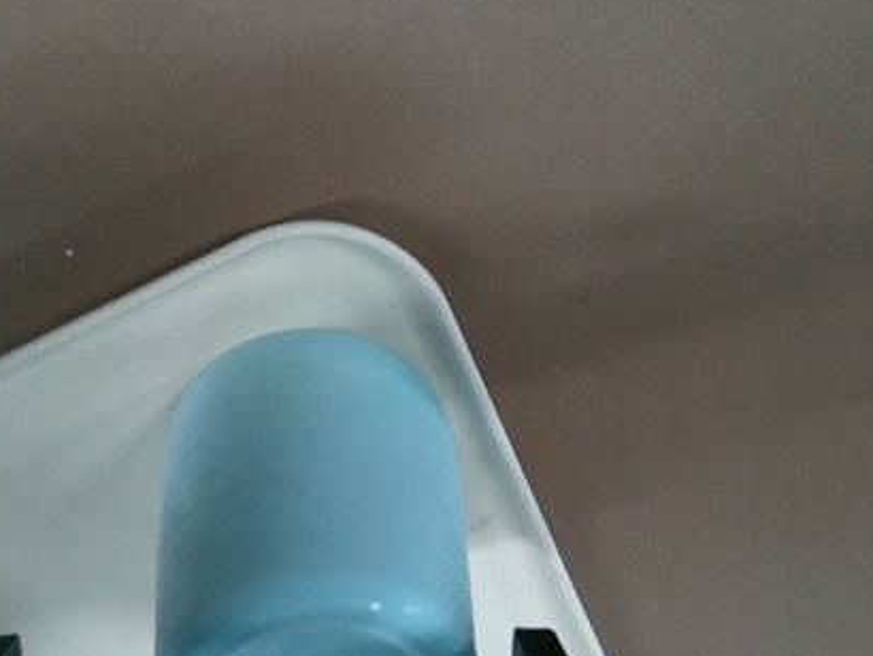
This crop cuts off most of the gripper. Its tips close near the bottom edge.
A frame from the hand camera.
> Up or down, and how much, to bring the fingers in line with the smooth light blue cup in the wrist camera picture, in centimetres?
up by 2.2 cm
